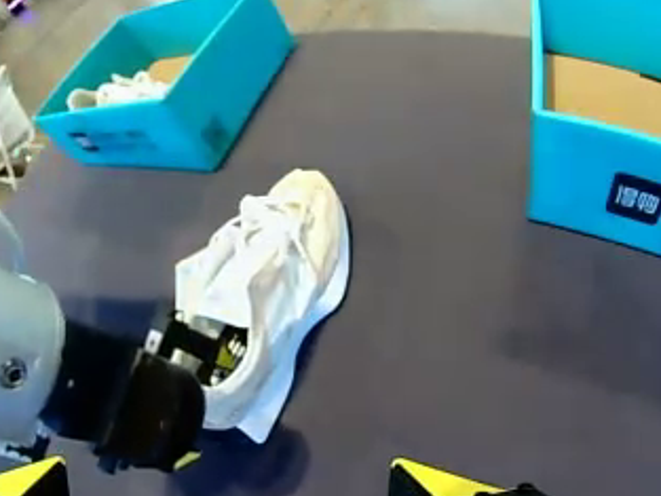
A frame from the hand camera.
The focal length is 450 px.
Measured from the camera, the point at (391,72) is 60.6cm away.
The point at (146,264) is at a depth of 54.8cm.
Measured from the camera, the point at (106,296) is 54.4cm away.
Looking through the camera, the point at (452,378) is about 36.9cm away.
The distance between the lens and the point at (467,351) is 37.9cm.
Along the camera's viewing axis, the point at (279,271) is 37.1cm out.
